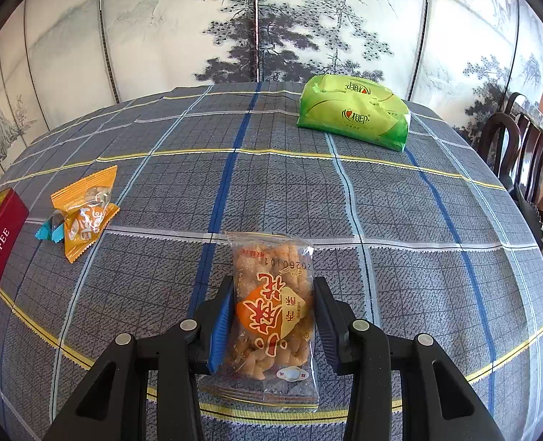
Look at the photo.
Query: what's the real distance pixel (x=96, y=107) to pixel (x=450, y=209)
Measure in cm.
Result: 99.4 cm
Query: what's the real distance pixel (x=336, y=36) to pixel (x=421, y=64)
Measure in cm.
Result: 30.3 cm
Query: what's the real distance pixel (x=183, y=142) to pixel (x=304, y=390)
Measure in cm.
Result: 26.4 cm
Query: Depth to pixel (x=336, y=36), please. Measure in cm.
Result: 42.9 cm
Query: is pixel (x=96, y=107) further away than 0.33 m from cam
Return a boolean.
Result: true
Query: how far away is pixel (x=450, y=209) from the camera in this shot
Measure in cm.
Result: 17.2 cm
